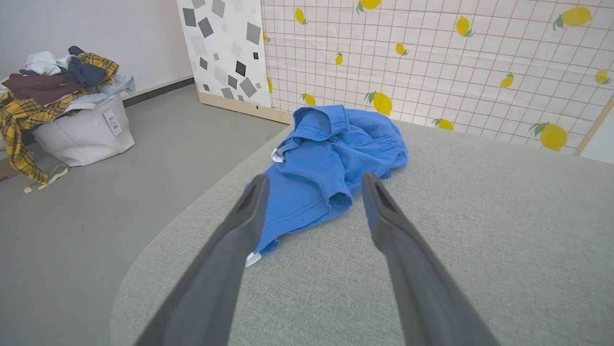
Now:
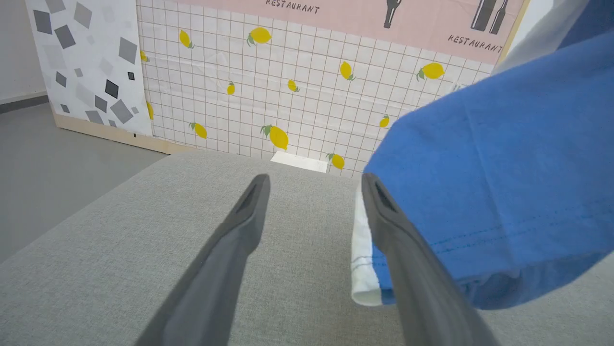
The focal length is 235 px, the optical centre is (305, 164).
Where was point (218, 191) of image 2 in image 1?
hidden
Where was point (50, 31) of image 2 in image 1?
[194, 24]
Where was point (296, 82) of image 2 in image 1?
[405, 45]
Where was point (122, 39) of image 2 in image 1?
[248, 24]
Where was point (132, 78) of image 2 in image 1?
[256, 57]
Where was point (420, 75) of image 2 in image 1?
[558, 23]
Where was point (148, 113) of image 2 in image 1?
[268, 87]
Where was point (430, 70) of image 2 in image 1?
[573, 17]
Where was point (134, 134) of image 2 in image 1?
[257, 106]
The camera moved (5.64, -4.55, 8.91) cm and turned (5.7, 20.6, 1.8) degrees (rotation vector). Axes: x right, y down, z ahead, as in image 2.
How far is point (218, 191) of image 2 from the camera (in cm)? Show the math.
In image 1: hidden, so can't triangulate
Estimated depth ≈ 34.7 cm
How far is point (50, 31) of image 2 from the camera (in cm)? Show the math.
In image 1: (194, 24)
Lens distortion: too large to triangulate
Estimated depth ≈ 88.6 cm
